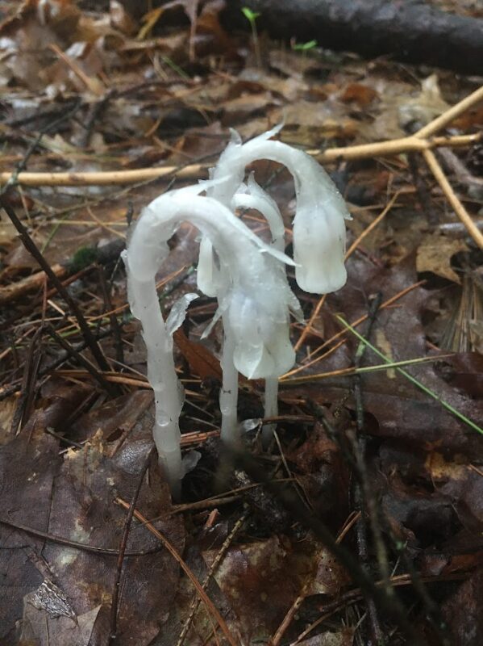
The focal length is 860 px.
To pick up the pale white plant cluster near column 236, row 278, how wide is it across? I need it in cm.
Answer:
About 7.3 cm.
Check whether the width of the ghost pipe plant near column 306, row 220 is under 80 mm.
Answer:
Yes.
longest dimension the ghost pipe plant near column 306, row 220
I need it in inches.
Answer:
About 4.2 in.
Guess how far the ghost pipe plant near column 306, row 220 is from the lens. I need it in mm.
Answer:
About 296 mm.
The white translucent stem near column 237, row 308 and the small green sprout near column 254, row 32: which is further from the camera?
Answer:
The small green sprout.
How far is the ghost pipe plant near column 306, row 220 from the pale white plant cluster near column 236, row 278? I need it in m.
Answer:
About 0.040 m.
